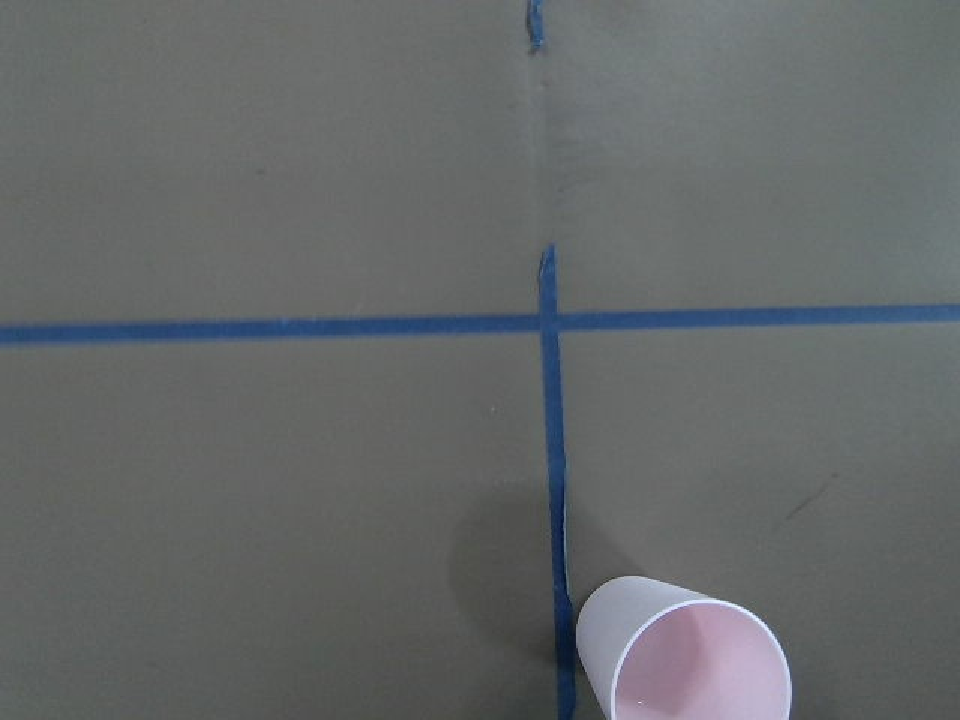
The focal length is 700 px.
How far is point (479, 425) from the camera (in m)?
0.289
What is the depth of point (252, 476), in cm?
27.5
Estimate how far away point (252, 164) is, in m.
0.280
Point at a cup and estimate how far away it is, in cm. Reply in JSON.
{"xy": [671, 629], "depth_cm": 30.2}
